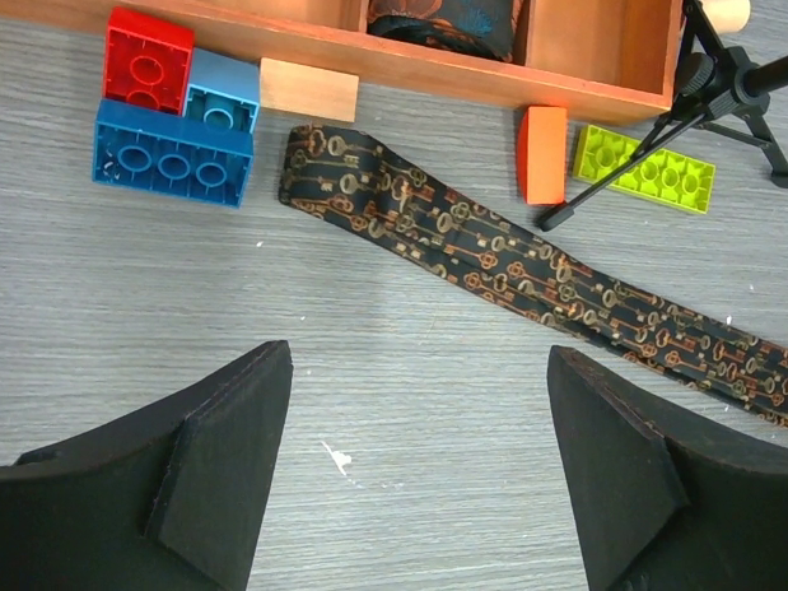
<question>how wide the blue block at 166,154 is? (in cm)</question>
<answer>about 3.6cm</answer>
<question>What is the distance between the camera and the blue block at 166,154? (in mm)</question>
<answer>about 240mm</answer>
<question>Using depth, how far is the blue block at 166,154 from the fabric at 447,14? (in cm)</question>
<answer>about 13.6cm</answer>
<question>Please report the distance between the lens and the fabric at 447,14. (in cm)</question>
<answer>about 23.4cm</answer>
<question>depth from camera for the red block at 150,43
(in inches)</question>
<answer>about 8.9in</answer>
